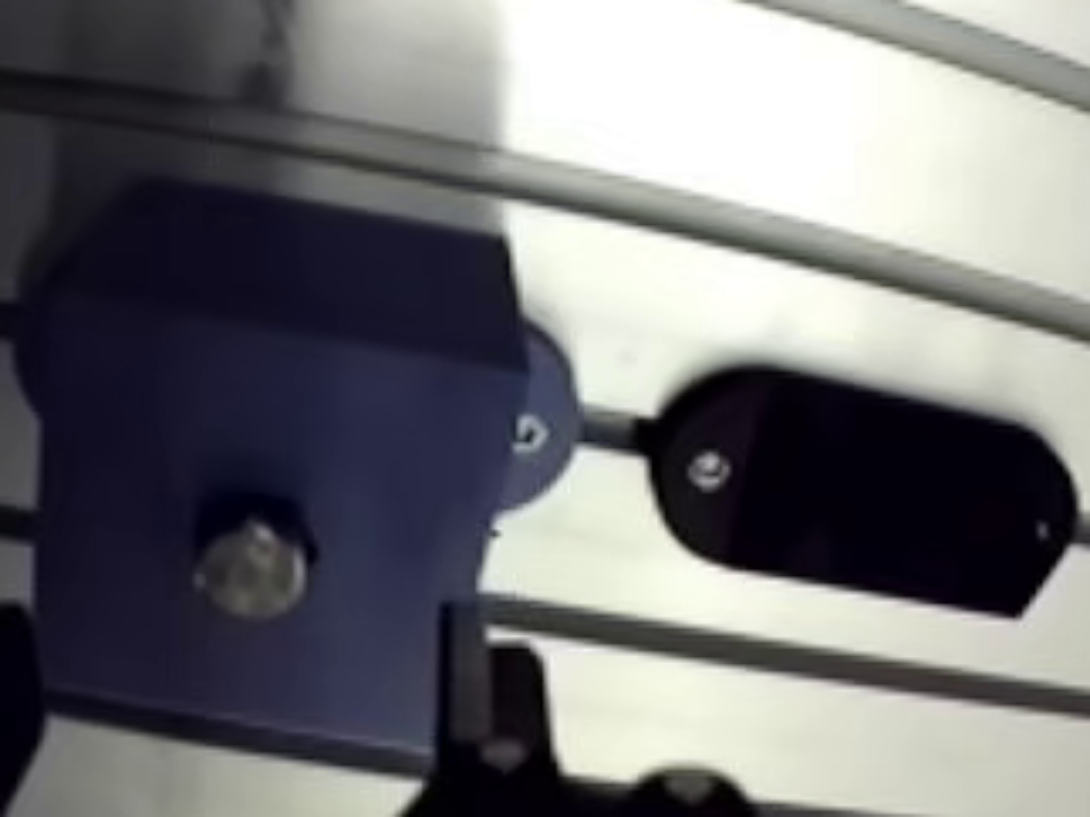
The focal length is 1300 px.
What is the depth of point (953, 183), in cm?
24.9
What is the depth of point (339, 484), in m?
0.203
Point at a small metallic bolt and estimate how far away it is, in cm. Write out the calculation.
Location: (251, 575)
Endpoints: (208, 545), (298, 599)
Apparent size = sqrt((298 - 208)^2 + (599 - 545)^2) = 105 px
Real size: about 1.7 cm
Depth = focal length * real size / apparent size = 1300 * 1.7 / 105 = 21.0 cm
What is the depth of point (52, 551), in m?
0.208
